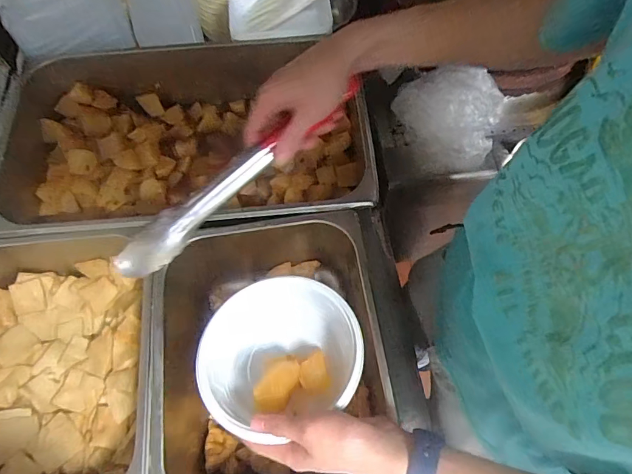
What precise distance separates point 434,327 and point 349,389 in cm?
18.0

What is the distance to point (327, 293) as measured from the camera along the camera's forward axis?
0.458 metres

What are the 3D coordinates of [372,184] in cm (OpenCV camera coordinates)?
(7.7, -7.1, 55.8)

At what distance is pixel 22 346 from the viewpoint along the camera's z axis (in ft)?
1.809

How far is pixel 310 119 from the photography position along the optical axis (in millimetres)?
414

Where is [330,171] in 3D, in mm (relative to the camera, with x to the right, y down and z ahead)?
(24, -104, 660)

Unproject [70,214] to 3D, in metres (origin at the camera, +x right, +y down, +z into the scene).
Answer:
(-0.384, -0.035, 0.649)

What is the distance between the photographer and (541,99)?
783 mm

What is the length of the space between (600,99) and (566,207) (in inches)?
2.81

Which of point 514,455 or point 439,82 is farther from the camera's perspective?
point 439,82

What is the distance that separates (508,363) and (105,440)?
47.8cm

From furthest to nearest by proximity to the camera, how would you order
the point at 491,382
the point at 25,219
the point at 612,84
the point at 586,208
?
the point at 25,219 > the point at 491,382 > the point at 586,208 > the point at 612,84

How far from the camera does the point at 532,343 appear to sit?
0.310 m

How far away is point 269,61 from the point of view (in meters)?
0.717

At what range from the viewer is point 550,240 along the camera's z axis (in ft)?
0.978

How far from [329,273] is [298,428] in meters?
0.309

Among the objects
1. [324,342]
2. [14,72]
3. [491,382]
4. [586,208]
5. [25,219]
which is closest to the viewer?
[586,208]

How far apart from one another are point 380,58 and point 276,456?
385mm

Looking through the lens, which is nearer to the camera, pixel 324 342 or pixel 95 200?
pixel 324 342

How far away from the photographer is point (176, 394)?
57.9 centimetres

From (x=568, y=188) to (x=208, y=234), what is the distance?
0.402m

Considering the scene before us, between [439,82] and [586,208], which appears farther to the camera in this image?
[439,82]

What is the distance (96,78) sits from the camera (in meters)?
0.692
